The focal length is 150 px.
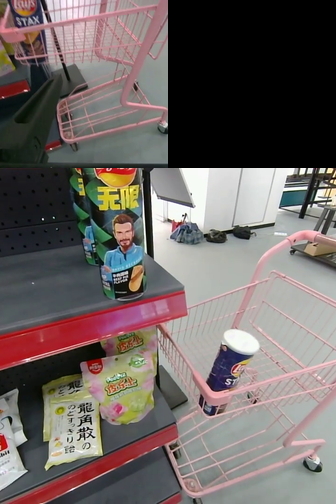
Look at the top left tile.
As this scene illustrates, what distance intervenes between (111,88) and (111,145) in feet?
1.454

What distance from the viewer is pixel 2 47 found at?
1.877 feet

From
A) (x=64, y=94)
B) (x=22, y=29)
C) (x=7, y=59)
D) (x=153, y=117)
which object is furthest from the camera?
(x=64, y=94)

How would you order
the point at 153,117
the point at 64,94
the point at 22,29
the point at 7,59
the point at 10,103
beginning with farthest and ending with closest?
the point at 64,94, the point at 153,117, the point at 10,103, the point at 7,59, the point at 22,29

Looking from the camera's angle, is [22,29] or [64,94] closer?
[22,29]

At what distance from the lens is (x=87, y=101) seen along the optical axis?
113.4cm

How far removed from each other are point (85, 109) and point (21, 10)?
788 mm

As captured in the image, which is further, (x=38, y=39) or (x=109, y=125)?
(x=109, y=125)

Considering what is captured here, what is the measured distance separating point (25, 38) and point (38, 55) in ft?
0.181

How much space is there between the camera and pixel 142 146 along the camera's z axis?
875 mm

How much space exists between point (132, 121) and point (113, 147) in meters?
0.215

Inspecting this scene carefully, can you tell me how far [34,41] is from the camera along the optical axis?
415mm

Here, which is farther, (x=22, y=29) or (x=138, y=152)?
(x=138, y=152)

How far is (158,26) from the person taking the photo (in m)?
0.382

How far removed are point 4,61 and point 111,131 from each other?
59.5 cm

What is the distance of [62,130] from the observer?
86.6cm

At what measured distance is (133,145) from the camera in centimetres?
88.7

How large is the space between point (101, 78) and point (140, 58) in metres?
0.867

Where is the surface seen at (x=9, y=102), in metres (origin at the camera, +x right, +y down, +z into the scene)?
(-0.330, 0.086, 0.761)

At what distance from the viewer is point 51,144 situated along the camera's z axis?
0.858 m

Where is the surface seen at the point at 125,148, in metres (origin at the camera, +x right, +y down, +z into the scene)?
(0.246, 0.382, 0.882)

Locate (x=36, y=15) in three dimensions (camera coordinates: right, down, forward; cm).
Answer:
(-11.1, -16.2, 38.6)

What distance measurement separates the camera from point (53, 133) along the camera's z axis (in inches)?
34.21
